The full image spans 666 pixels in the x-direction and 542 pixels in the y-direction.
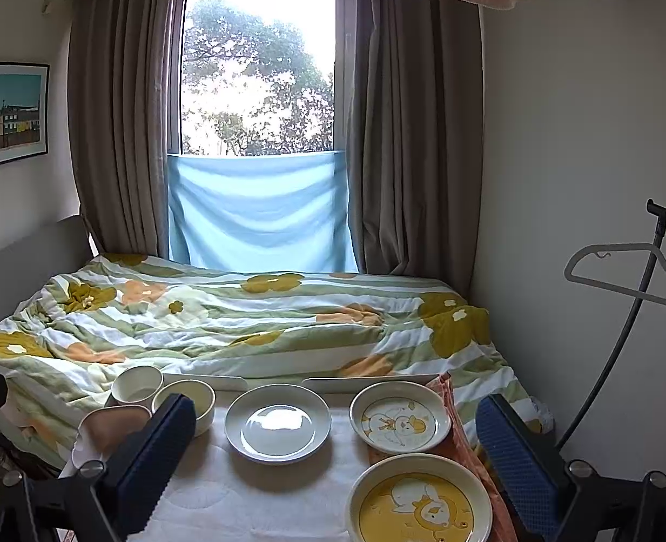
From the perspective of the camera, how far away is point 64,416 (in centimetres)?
60.2

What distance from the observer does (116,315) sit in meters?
1.129

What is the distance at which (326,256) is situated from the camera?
1.818 meters

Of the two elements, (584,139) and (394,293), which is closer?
(584,139)

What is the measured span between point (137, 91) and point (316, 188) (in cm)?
109.8

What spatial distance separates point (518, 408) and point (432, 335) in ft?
1.217

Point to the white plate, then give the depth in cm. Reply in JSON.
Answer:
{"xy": [278, 422], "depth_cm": 51.7}

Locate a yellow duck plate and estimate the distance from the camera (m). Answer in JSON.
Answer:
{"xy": [421, 513], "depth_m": 0.343}

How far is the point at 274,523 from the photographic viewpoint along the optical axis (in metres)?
0.335

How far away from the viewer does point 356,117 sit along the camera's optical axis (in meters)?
1.448

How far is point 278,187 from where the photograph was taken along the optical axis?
168.0cm

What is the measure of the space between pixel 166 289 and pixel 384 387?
1.126 metres

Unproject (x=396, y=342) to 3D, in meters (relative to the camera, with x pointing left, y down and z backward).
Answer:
(-0.197, 0.219, -0.992)

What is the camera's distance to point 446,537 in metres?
0.301

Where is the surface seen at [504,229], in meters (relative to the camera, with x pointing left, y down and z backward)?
(-0.720, -0.188, -1.262)

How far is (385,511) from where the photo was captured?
0.349 meters

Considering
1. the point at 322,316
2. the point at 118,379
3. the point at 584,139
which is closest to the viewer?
the point at 118,379

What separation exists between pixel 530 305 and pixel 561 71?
2.762 feet
